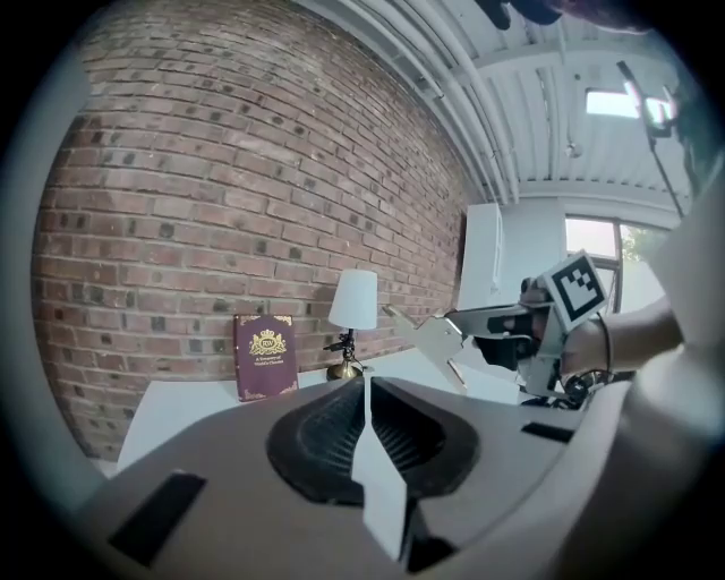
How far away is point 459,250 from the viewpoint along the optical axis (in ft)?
4.504

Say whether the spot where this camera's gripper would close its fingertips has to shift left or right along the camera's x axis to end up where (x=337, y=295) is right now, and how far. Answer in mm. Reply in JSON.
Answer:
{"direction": "left", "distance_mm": 93}

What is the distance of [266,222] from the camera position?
1.416 ft

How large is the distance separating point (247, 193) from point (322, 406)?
54.3 centimetres

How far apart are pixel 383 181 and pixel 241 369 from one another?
2.842 ft

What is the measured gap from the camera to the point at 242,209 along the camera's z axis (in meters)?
0.382

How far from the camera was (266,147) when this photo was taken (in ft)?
1.244

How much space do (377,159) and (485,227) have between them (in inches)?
41.33

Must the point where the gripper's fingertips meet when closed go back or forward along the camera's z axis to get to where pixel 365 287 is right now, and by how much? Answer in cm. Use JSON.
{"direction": "forward", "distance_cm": 41.0}

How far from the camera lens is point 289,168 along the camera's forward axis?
1.440ft

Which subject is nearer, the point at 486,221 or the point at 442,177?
the point at 442,177

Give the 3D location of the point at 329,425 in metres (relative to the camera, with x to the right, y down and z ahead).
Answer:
(-0.017, 0.064, 0.067)

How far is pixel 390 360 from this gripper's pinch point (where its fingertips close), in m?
0.755

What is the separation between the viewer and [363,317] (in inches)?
20.01

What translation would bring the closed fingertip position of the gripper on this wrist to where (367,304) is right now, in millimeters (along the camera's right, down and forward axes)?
(2, -10, 411)

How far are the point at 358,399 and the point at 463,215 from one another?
1.757 meters

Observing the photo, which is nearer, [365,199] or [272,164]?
[272,164]

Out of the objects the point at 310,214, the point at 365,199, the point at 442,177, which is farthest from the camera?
the point at 442,177

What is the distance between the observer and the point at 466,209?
1413mm

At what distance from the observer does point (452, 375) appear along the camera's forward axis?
195 millimetres

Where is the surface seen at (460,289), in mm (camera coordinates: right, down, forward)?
(784, -6, 1287)

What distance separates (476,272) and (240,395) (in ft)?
5.011

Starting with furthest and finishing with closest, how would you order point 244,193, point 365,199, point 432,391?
point 365,199 → point 244,193 → point 432,391

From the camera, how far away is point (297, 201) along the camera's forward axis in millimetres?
477

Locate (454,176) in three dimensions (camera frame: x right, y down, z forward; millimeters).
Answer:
(775, -981, 1204)

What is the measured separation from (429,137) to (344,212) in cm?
99.1

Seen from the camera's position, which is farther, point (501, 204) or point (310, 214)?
point (501, 204)
